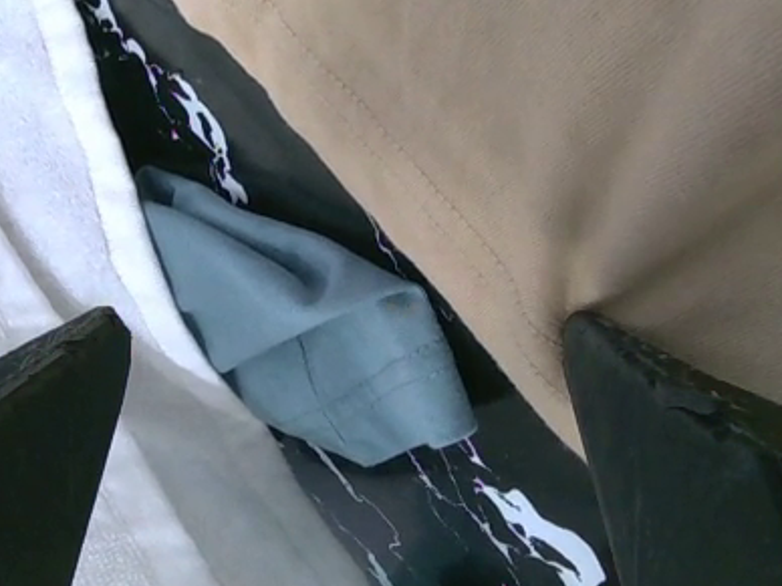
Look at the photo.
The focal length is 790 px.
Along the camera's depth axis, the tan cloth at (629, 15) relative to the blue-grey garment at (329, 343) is closer.
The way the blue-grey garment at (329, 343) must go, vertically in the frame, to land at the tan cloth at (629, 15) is up.
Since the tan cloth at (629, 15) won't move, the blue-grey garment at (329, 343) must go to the right in the image to meet it.
